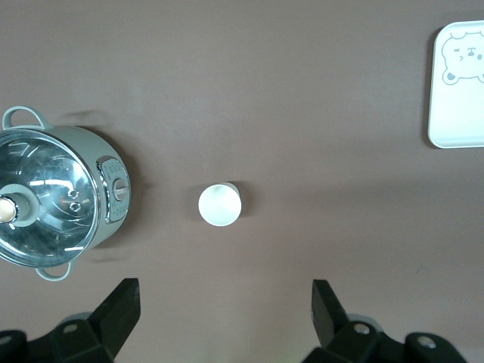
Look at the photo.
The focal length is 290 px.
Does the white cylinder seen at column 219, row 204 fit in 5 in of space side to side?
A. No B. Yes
B

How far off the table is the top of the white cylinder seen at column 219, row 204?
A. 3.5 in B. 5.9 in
A

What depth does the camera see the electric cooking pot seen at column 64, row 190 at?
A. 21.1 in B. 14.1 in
A

